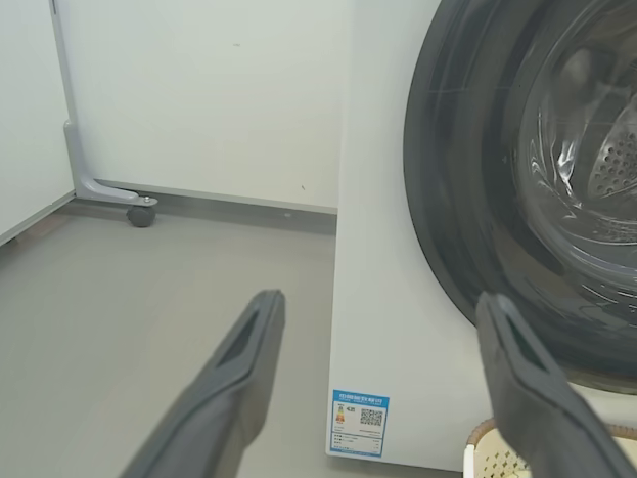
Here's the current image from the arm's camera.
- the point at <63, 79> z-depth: 1.21 meters.
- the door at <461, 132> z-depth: 0.41 meters.
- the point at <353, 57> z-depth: 0.42 meters.
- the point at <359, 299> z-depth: 0.52 meters.
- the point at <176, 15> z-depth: 1.12 meters.
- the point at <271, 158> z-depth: 1.22 meters.
